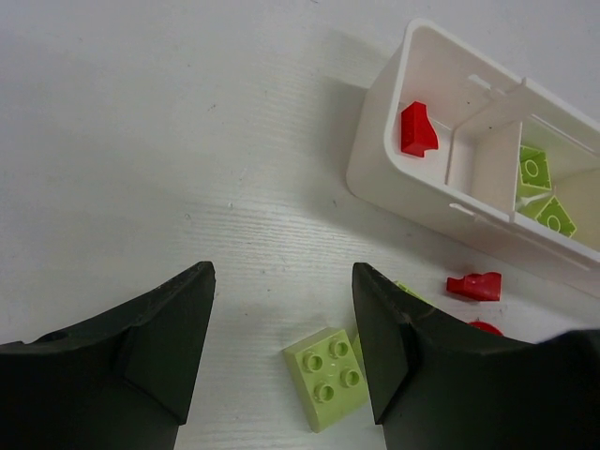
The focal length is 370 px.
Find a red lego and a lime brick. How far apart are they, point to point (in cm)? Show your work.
Red lego: pixel (417, 133), depth: about 24.5 cm
Lime brick: pixel (322, 361), depth: about 18.6 cm
Gap across the image: about 14.7 cm
Depth gap = 24.5 - 18.6 = 5.9 cm
Straight-line distance = sqrt(gap across the image^2 + depth gap^2) = sqrt(14.7^2 + 5.9^2) = 15.8 cm
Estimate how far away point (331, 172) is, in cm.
23.5
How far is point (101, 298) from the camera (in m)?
0.175
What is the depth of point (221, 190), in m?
0.207
